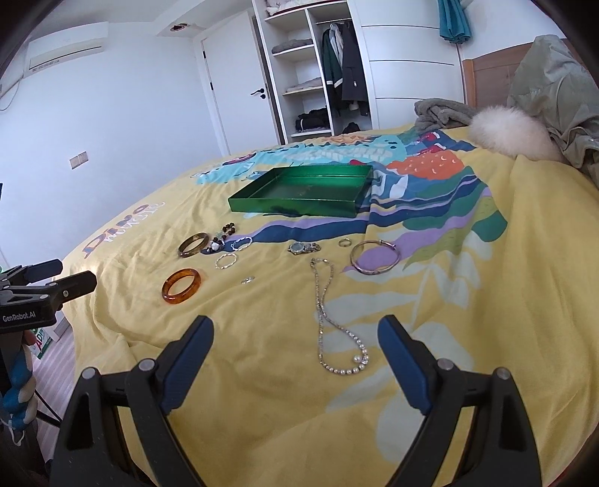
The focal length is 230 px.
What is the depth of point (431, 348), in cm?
16.2
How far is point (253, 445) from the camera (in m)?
0.14
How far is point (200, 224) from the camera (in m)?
0.53
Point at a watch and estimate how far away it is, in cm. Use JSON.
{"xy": [304, 247], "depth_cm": 36.7}
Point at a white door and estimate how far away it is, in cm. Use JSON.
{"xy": [232, 86], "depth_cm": 196.4}
